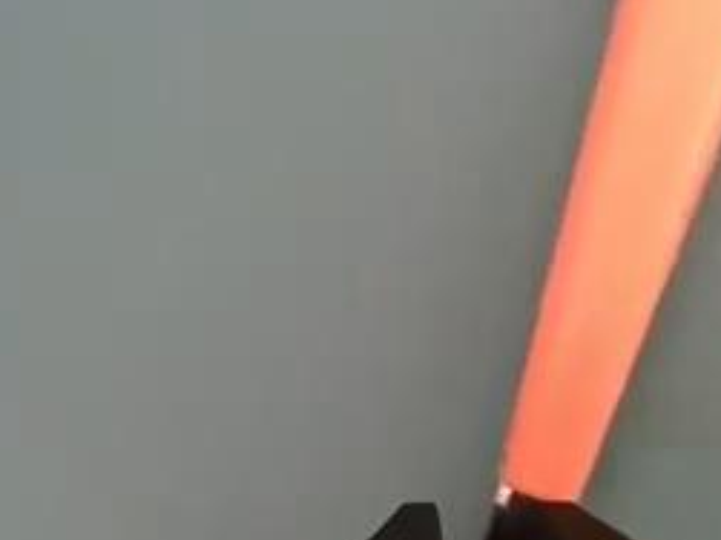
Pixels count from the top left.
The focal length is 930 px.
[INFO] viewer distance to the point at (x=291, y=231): 5.3 inches
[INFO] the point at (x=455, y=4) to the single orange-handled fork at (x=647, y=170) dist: 1.6 inches
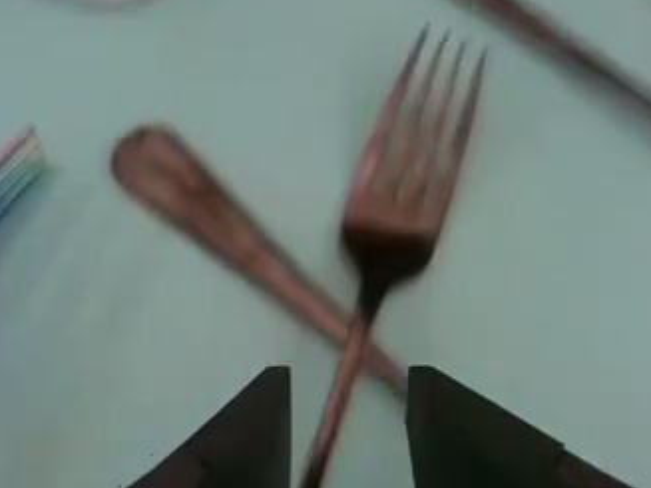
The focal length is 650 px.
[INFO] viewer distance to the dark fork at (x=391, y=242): 6.8 inches
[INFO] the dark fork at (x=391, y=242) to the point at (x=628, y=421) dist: 2.9 inches
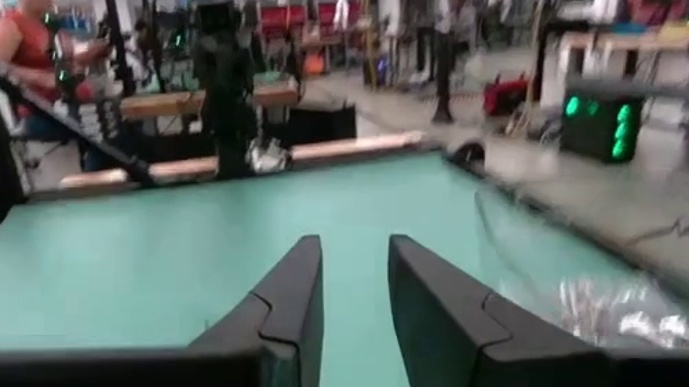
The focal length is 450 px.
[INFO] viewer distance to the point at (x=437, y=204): 24.4 inches
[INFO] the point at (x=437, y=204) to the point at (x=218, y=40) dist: 14.1 inches
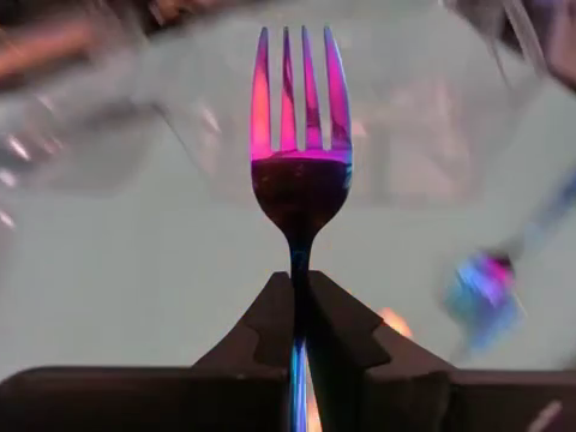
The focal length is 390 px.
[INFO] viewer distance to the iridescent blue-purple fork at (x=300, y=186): 3.9 inches
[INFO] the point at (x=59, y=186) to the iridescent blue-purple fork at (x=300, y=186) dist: 15.3 inches
